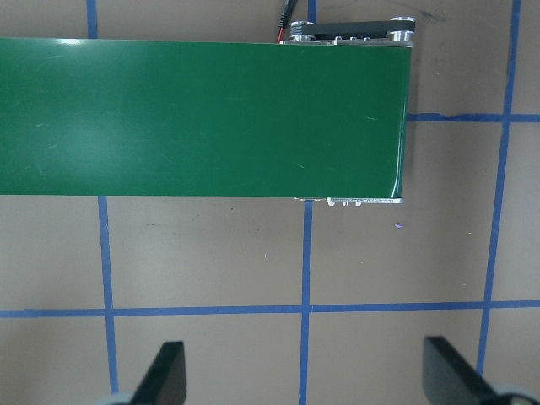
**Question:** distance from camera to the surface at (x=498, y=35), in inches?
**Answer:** Roughly 18 in

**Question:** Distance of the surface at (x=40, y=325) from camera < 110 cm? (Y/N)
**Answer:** Y

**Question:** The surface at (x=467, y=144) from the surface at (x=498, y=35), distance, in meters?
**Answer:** Roughly 0.13 m

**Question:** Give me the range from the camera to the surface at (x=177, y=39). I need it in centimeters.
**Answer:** Roughly 43 cm

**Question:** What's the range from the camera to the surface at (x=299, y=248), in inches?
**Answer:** Roughly 19 in

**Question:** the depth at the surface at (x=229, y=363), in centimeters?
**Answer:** Roughly 50 cm

